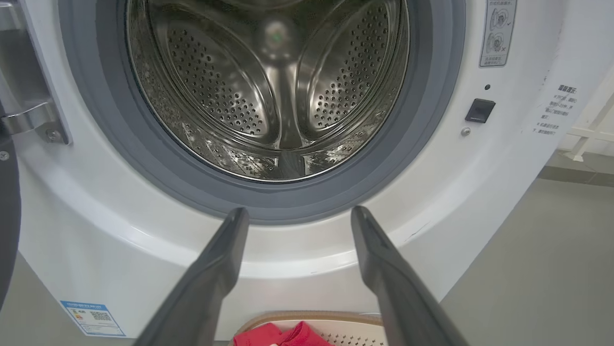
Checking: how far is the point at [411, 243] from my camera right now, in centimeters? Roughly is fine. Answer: Roughly 34 centimeters.
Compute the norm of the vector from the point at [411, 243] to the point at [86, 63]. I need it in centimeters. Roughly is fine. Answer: Roughly 40 centimeters.
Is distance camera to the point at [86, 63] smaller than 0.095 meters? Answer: No.
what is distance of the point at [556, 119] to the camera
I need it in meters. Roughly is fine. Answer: Roughly 0.24 meters.
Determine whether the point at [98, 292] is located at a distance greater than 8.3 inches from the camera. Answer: Yes.
